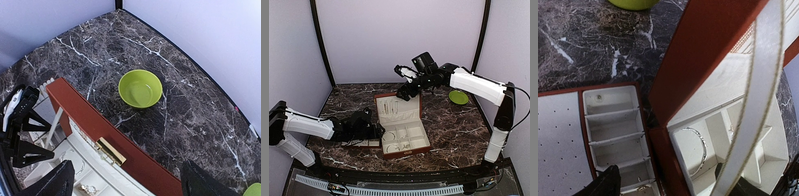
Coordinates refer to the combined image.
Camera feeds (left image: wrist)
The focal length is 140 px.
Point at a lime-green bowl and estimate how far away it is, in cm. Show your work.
Pixel: (141, 88)
Endpoints: (118, 88), (162, 88)
Size in the image = 162 - 118 = 44 px
True size ≈ 11.4 cm
Distance from the camera = focal length * true size / size in the image = 140 * 11.4 / 44 = 36.3 cm
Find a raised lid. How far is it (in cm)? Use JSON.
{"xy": [91, 120], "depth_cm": 14.3}
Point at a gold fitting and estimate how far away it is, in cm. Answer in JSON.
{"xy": [110, 151], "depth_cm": 12.3}
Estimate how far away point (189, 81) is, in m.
0.43
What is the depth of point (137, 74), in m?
0.38
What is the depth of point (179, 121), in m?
0.37
